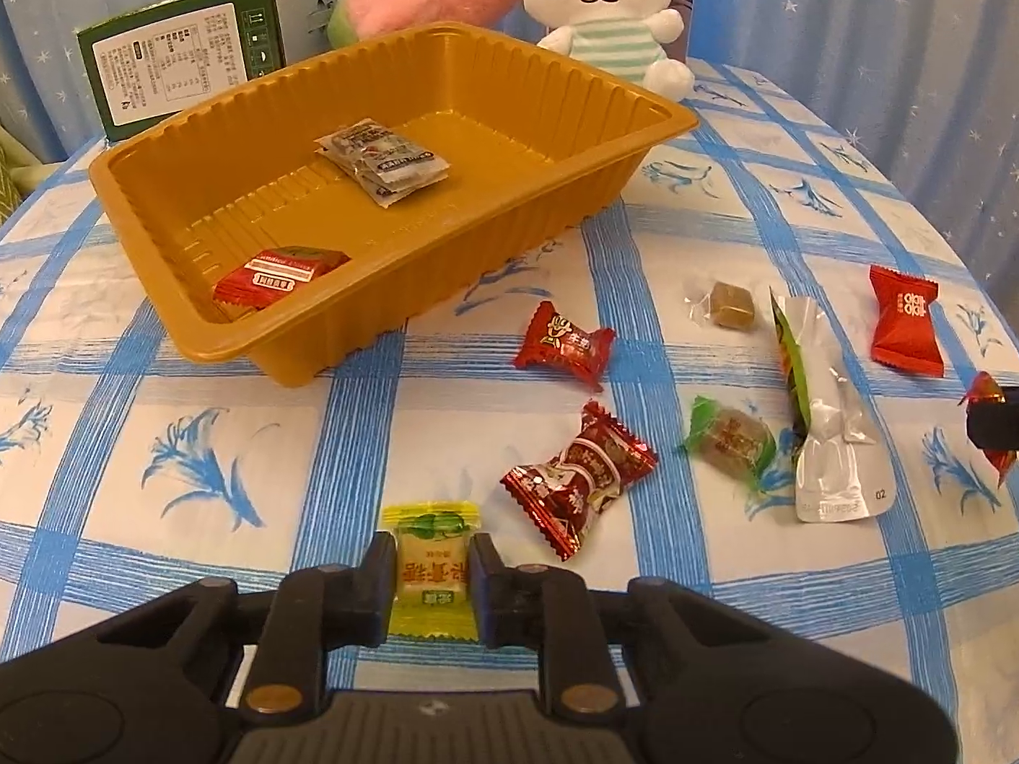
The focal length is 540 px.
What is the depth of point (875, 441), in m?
0.162
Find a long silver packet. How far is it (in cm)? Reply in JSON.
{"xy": [821, 427], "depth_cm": 17.2}
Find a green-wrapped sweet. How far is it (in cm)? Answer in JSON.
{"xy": [732, 441], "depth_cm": 17.7}
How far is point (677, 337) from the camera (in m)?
0.228
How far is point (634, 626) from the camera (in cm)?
8.6
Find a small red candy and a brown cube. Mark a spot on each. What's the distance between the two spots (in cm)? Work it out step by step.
Small red candy: pixel (563, 343), depth ≈ 20.7 cm
Brown cube: pixel (727, 304), depth ≈ 22.4 cm
Difference across the image ≈ 9.1 cm
Depth difference = 22.4 - 20.7 = 1.7 cm
Distance = √(difference across the image² + depth difference²) = √(9.1² + 1.7²) = 9.3 cm
